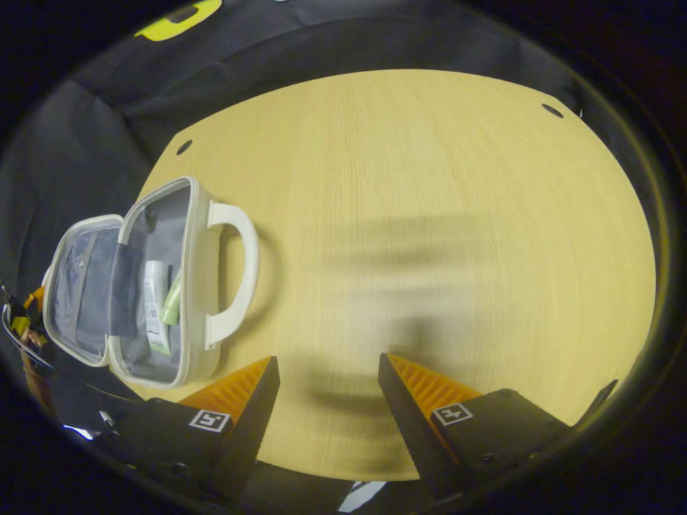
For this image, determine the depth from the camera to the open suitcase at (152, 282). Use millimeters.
229
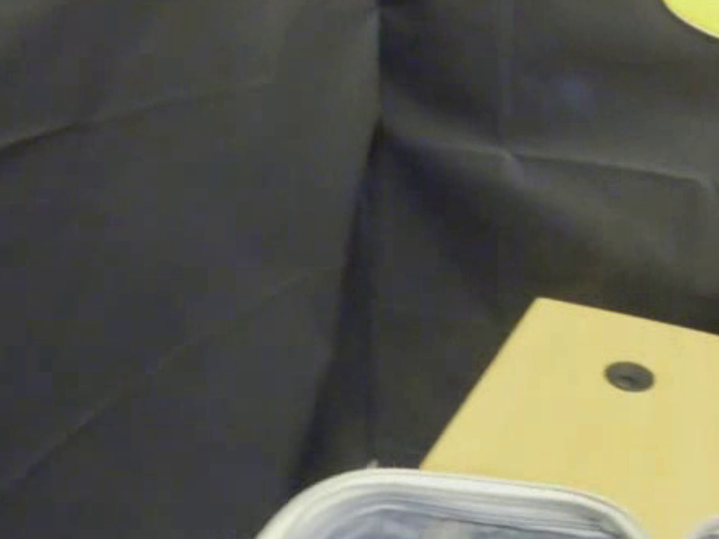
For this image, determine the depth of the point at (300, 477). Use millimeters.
1054
